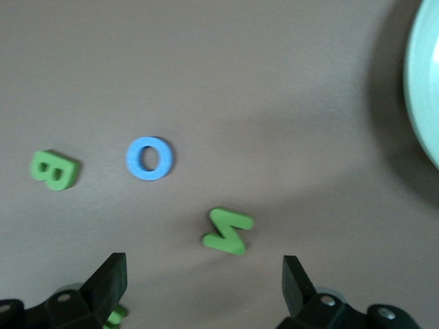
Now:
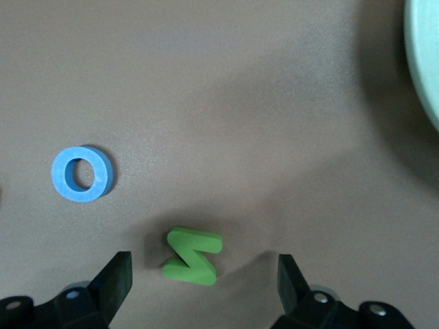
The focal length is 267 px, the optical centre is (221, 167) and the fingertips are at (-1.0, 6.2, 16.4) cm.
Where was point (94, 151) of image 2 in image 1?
[161, 141]
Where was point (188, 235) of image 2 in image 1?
[227, 213]
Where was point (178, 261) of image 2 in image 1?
[217, 233]
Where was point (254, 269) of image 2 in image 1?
[275, 247]
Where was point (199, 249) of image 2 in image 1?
[234, 225]
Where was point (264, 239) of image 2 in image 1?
[286, 224]
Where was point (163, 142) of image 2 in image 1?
[214, 142]
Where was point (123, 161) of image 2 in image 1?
[182, 151]
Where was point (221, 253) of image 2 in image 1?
[251, 230]
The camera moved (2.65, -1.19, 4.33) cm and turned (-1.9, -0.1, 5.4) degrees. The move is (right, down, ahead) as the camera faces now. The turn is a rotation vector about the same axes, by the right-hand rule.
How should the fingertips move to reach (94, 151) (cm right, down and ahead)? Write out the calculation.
Same point in image 1: (161, 141)
Lens distortion: small
Corrected for the turn = (161, 141) rotated by (1.9, 0.1, -5.4) degrees = (159, 138)
Shift in x = 159 − 94 = 65 px
Pixels from centre = 159 − 221 = -62 px
Depth = (focal length × move right − pixels from centre × move ahead) / shift = (267 × 2.65 − (-62) × 4.33) / 65 = (707.55 − (-268.46)) / 65 = 976.01 / 65 = 15.0 cm
Right of the camera = (x − centre x) × depth / focal length = (94 − 221) × 15.0 / 267 = -7.1 cm
Down from the camera = (y − centre y) × depth / focal length = (151 − 167) × 15.0 / 267 = -0.9 cm
From the fingertips = (right, down, depth) − fingertips = (-7.1, -0.9, 15.0) − (-1.0, 6.2, 16.4) = (-6.1, -7.1, -1.4) cm
Between the fingers? no
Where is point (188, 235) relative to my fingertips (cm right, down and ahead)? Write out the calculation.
Same point in image 1: (227, 213)
Lens distortion: small
Corrected for the turn = (227, 213) rotated by (1.9, 0.1, -5.4) degrees = (231, 203)
Shift in x = 231 − 188 = 43 px
Pixels from centre = 231 − 221 = 10 px
Depth = (focal length × move right − pixels from centre × move ahead) / shift = (267 × 2.65 − 10 × 4.33) / 43 = (707.55 − 43.3) / 43 = 664.25 / 43 = 15.4 cm
Right of the camera = (x − centre x) × depth / focal length = (188 − 221) × 15.4 / 267 = -1.9 cm
Down from the camera = (y − centre y) × depth / focal length = (235 − 167) × 15.4 / 267 = 3.9 cm
From the fingertips = (right, down, depth) − fingertips = (-1.9, 3.9, 15.4) − (-1.0, 6.2, 16.4) = (-0.9, -2.3, -1.0) cm
Between the fingers? no
